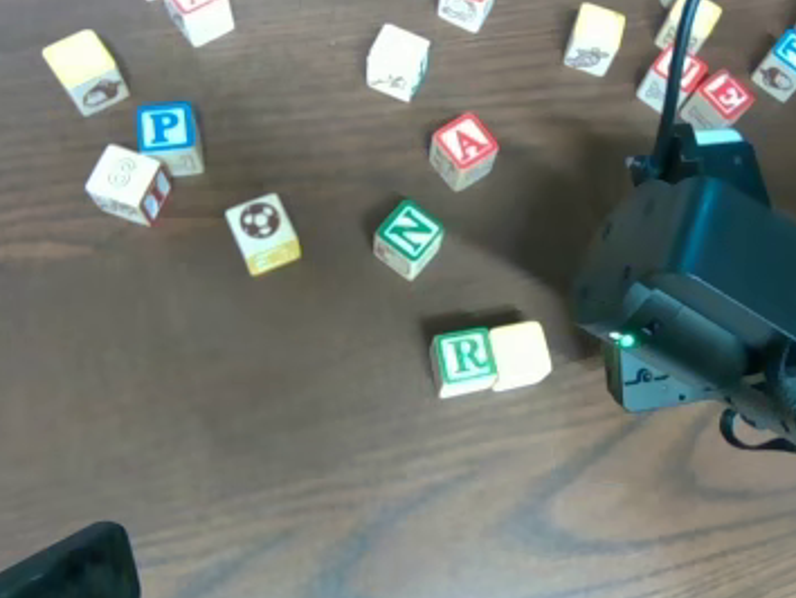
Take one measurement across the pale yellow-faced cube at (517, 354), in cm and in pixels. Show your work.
Real size ≈ 3.4 cm
Edge pixels: (511, 323), (524, 385)
Apparent size = √((524 − 511)² + (385 − 323)²) = 63 px
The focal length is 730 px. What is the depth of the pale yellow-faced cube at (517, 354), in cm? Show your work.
Depth = focal length × real size / apparent size = 730 × 3.4 / 63 = 39.4 cm
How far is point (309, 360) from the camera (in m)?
0.409
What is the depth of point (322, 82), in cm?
46.2
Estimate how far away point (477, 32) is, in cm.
49.4
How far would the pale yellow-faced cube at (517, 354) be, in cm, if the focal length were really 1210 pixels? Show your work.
Depth = focal length × real size / apparent size = 1210 × 3.4 / 63 = 65.3 cm
